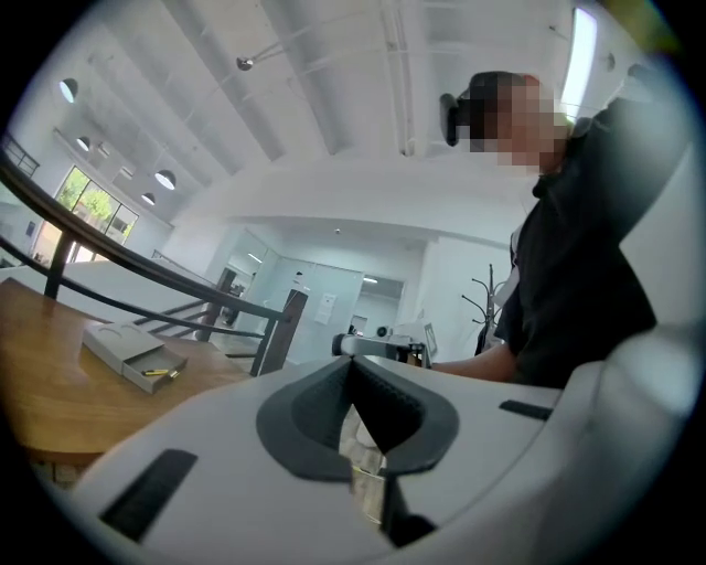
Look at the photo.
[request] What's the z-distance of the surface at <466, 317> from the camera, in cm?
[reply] Looks like 127.0cm.
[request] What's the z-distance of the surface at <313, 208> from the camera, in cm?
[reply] Looks like 214.8cm.
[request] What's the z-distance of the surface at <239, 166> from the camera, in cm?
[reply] Looks like 342.1cm.
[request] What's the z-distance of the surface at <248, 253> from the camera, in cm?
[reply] Looks like 410.1cm.
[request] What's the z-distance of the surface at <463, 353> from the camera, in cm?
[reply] Looks like 117.7cm.
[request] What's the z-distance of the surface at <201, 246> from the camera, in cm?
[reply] Looks like 317.4cm.
